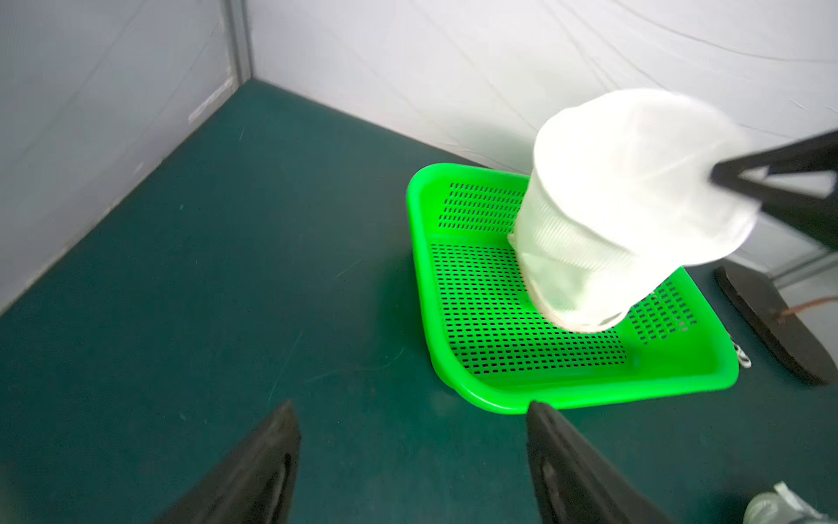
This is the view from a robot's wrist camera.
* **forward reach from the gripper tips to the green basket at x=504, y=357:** 19 cm.
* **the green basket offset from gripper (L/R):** Right by 11 cm.
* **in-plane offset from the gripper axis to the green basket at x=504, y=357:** Right by 11 cm and down by 17 cm.
